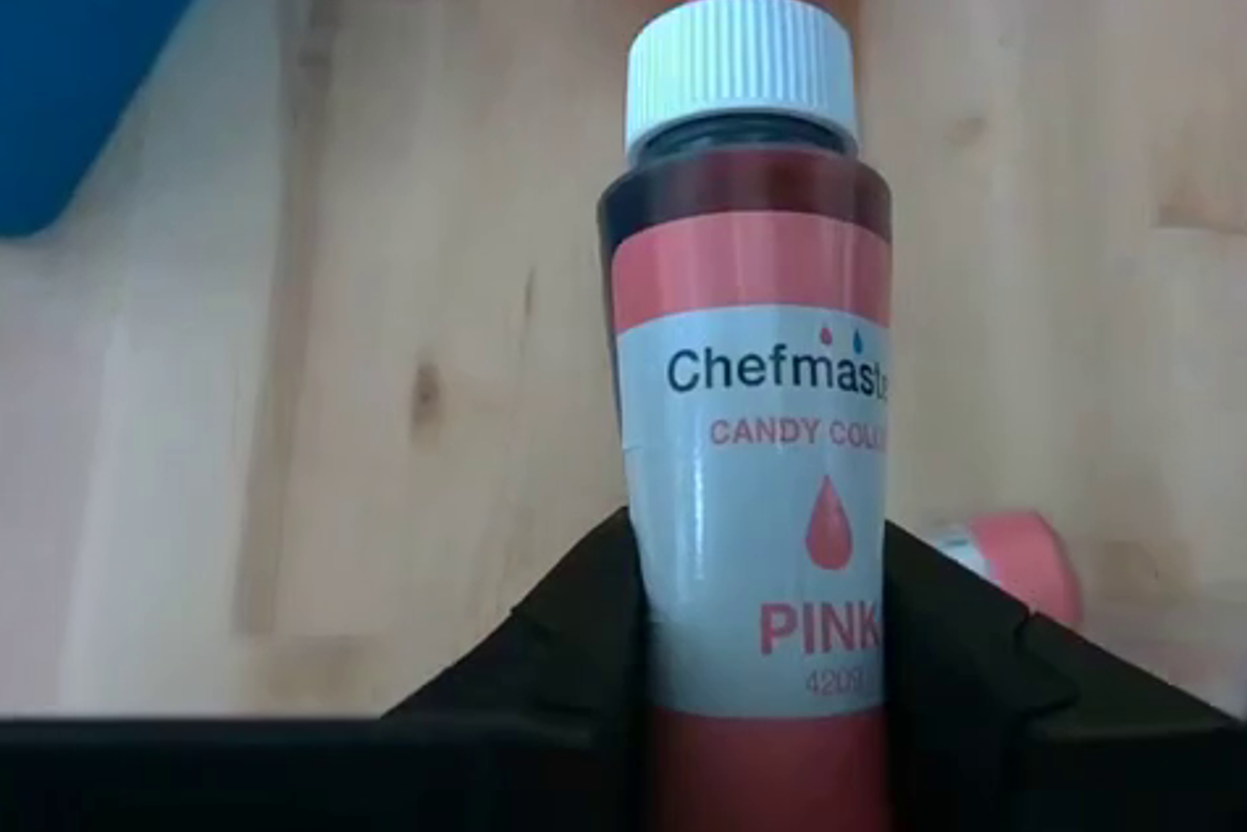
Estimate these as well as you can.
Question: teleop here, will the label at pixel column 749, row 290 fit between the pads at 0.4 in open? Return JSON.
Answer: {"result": false}

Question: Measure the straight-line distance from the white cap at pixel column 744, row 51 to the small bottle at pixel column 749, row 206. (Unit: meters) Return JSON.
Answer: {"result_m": 0.017}

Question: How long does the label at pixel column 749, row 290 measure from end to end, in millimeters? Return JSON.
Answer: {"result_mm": 45}

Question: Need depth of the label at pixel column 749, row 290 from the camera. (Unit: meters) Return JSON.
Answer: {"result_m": 0.077}

